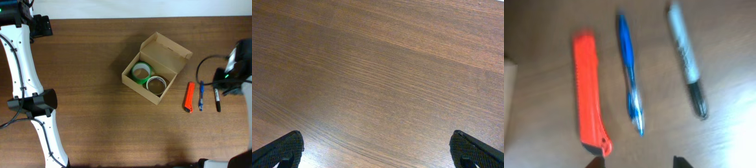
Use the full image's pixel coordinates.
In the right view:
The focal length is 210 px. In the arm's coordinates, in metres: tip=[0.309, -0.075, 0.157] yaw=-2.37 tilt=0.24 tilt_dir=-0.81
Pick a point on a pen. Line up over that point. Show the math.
Pen: at (631, 71)
Where the gripper would land: (640, 93)
Error right in the image ≈ -0.011 m
Error up in the image ≈ 0.027 m
Image right, in the arm's axes = (cos(yaw), sin(yaw)) = (cos(-2.37), sin(-2.37)) = (-0.717, -0.697)
Image up, in the arm's axes = (-sin(yaw), cos(yaw)) = (0.697, -0.717)
Move = error right × image right + error up × image up = -0.011 × (-0.717, -0.697) + 0.027 × (0.697, -0.717) = (0.027, -0.012) m
New position = tip + move = (0.309, -0.075) + (0.027, -0.012) = (0.336, -0.087) m
Distance to move = √(0.027² + (-0.012)²) = 0.030 m
Lined up already (within 0.02 m)? 0.030 ≥ 0.02, so no
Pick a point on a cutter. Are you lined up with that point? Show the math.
Cutter: at (589, 96)
Where the gripper would land: (640, 93)
Error right in the image ≈ -0.060 m
Error up in the image ≈ -0.003 m
Image right, in the arm's axes = (cos(yaw), sin(yaw)) = (cos(-2.37), sin(-2.37)) = (-0.717, -0.697)
Image up, in the arm's axes = (-sin(yaw), cos(yaw)) = (0.697, -0.717)
Move = error right × image right + error up × image up = -0.060 × (-0.717, -0.697) + (-0.003) × (0.697, -0.717) = (0.041, 0.044) m
New position = tip + move = (0.309, -0.075) + (0.041, 0.044) = (0.350, -0.031) m
Distance to move = √(0.041² + 0.044²) = 0.060 m
Lined up (within 0.02 m)? 0.060 ≥ 0.02, so no
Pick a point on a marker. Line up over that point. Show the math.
Marker: at (686, 58)
Where the gripper would land: (640, 93)
Error right in the image ≈ 0.053 m
Error up in the image ≈ 0.043 m
Image right, in the arm's axes = (cos(yaw), sin(yaw)) = (cos(-2.37), sin(-2.37)) = (-0.717, -0.697)
Image up, in the arm's axes = (-sin(yaw), cos(yaw)) = (0.697, -0.717)
Move = error right × image right + error up × image up = 0.053 × (-0.717, -0.697) + 0.043 × (0.697, -0.717) = (-0.008, -0.068) m
New position = tip + move = (0.309, -0.075) + (-0.008, -0.068) = (0.301, -0.143) m
Distance to move = √((-0.008)² + (-0.068)²) = 0.068 m
Lined up already (within 0.02 m)? 0.068 ≥ 0.02, so no
